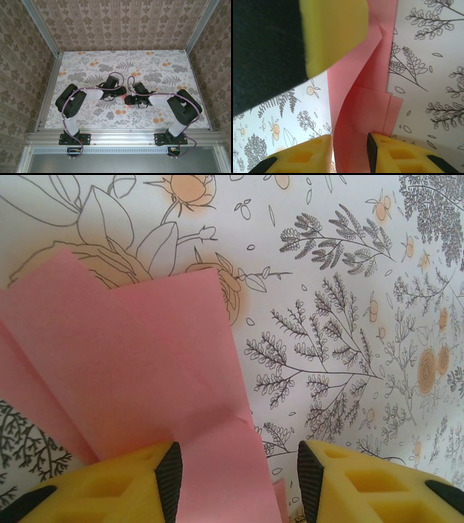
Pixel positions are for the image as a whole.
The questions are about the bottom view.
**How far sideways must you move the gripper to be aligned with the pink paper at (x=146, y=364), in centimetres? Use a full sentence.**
With respect to the gripper tips, the lateral displacement of the pink paper at (x=146, y=364) is 3.0 cm left.

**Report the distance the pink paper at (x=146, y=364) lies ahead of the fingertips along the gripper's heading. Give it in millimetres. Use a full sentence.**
The fingertips would draw level with the pink paper at (x=146, y=364) after a forward move of 9 mm.

